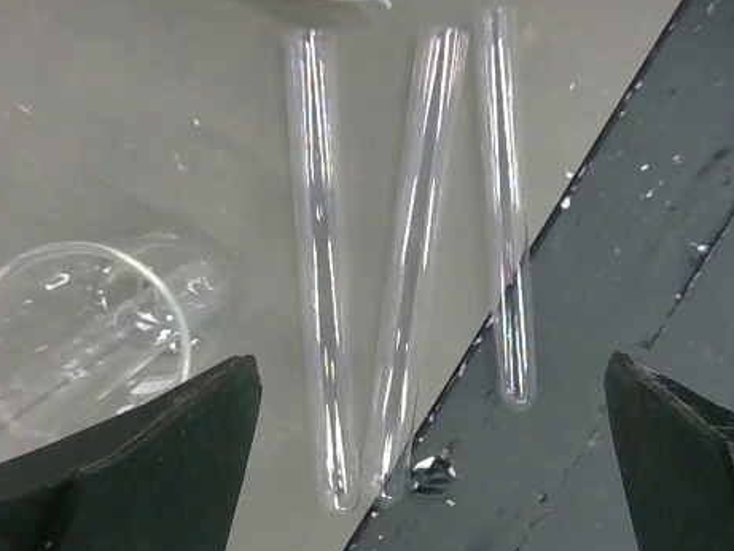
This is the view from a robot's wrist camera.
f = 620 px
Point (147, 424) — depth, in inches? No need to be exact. 4 in.
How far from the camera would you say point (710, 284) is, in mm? 236 mm.
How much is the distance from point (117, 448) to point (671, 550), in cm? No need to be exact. 9 cm.
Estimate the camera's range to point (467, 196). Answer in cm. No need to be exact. 24 cm.
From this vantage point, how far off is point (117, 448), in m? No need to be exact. 0.09 m.
